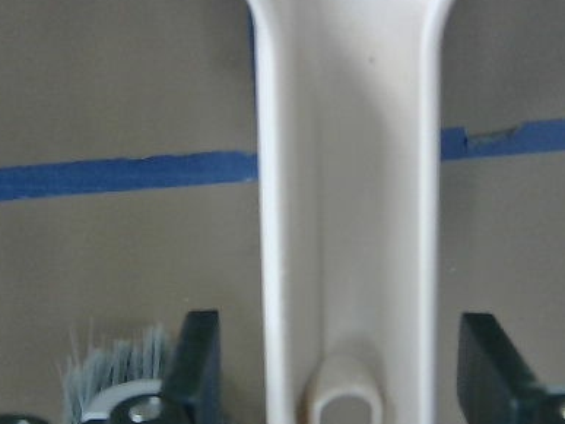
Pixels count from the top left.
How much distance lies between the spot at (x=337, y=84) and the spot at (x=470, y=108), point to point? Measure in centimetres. I get 5.9 cm.
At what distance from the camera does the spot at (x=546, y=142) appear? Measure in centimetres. 19.1 cm.
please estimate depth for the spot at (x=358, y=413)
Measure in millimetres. About 150 mm.
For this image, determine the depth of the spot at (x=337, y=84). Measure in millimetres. Its depth is about 141 mm.
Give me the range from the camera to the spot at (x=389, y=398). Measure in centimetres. The camera is 15.7 cm from the spot at (x=389, y=398).
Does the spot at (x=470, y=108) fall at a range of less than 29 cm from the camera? Yes.
